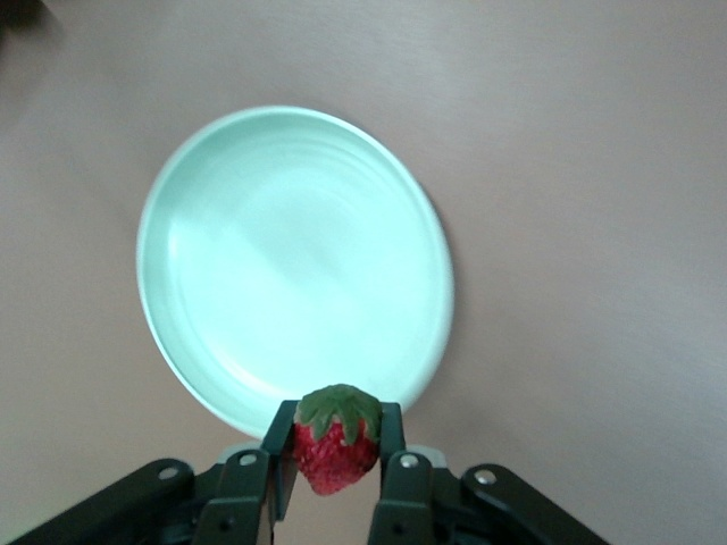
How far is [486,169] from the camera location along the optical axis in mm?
239

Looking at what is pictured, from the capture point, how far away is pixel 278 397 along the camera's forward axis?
0.287m

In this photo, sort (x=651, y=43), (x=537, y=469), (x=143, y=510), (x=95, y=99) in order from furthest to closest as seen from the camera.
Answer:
1. (x=95, y=99)
2. (x=537, y=469)
3. (x=651, y=43)
4. (x=143, y=510)

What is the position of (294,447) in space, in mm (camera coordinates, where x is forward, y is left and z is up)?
(142, 23, -55)

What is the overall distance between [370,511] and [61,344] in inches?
10.79

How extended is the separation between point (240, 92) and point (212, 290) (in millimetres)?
128

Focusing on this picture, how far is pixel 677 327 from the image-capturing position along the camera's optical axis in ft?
0.738

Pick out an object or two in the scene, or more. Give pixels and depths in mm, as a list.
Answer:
- pale mint-green plate (285, 249): 276 mm
- strawberry (336, 444): 131 mm

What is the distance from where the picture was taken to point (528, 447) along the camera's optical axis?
0.841 ft

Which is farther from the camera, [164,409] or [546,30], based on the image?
[164,409]

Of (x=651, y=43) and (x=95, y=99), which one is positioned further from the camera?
(x=95, y=99)

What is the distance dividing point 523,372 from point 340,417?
15.1cm

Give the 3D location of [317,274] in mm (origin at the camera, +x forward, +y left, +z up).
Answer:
(272, 31, 2)

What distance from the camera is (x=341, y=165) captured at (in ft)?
0.825

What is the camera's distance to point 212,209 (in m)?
0.281

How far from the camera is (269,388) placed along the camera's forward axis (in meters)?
0.289

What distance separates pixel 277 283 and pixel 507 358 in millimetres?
146

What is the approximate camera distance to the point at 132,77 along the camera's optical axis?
0.292 metres
